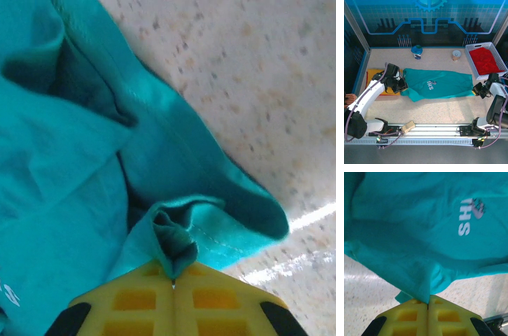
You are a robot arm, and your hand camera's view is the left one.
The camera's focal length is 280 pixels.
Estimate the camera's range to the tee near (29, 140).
Estimated at 0.158 m.

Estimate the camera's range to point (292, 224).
Estimated at 0.110 m.

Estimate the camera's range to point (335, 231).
Estimated at 0.103 m.

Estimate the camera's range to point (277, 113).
Estimated at 0.096 m.

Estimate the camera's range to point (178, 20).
Estimated at 0.099 m.

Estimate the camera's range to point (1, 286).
Estimated at 0.319 m.

